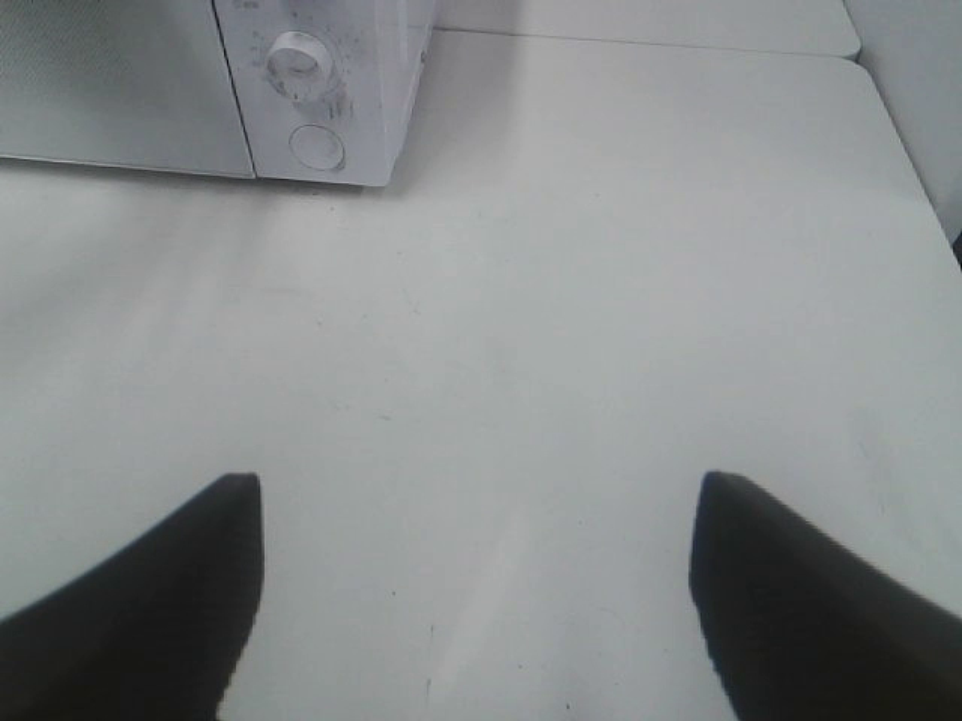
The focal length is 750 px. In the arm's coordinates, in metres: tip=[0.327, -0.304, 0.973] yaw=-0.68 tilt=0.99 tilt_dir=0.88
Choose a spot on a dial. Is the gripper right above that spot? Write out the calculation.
Dial: pixel (298, 62)
Going straight down, the gripper lands: below the picture
Error right in the picture ≈ -0.096 m
Error up in the picture ≈ 0.334 m
Picture right, in the arm's axes = (cos(yaw), sin(yaw)) = (cos(-0.68), sin(-0.68)) = (0.778, -0.629)
Picture up, in the arm's axes = (-sin(yaw), cos(yaw)) = (0.629, 0.778)
Move = error right × picture right + error up × picture up = -0.096 × (0.778, -0.629) + 0.334 × (0.629, 0.778) = (0.135, 0.320) m
Target = tip + move = (0.327, -0.304) + (0.135, 0.320) = (0.462, 0.016) m
Distance to move = √(0.135² + 0.320²) = 0.347 m
Lined up (within 0.02 m)? 0.347 ≥ 0.02, so no
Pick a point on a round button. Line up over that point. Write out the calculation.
Round button: pixel (313, 146)
Going straight down, the gripper lands: below the picture
Error right in the picture ≈ -0.100 m
Error up in the picture ≈ 0.346 m
Picture right, in the arm's axes = (cos(yaw), sin(yaw)) = (cos(-0.68), sin(-0.68)) = (0.778, -0.629)
Picture up, in the arm's axes = (-sin(yaw), cos(yaw)) = (0.629, 0.778)
Move = error right × picture right + error up × picture up = -0.100 × (0.778, -0.629) + 0.346 × (0.629, 0.778) = (0.140, 0.332) m
Target = tip + move = (0.327, -0.304) + (0.140, 0.332) = (0.467, 0.028) m
Distance to move = √(0.140² + 0.332²) = 0.360 m
Lined up to begin with (within 0.02 m)? 0.360 ≥ 0.02, so no
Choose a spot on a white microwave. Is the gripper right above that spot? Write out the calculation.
White microwave: pixel (182, 83)
Going straight down, the gripper lands: below the picture
Error right in the picture ≈ -0.176 m
Error up in the picture ≈ 0.356 m
Picture right, in the arm's axes = (cos(yaw), sin(yaw)) = (cos(-0.68), sin(-0.68)) = (0.778, -0.629)
Picture up, in the arm's axes = (-sin(yaw), cos(yaw)) = (0.629, 0.778)
Move = error right × picture right + error up × picture up = -0.176 × (0.778, -0.629) + 0.356 × (0.629, 0.778) = (0.087, 0.388) m
Target = tip + move = (0.327, -0.304) + (0.087, 0.388) = (0.414, 0.084) m
Distance to move = √(0.087² + 0.388²) = 0.398 m
Lined up (within 0.02 m)? 0.398 ≥ 0.02, so no
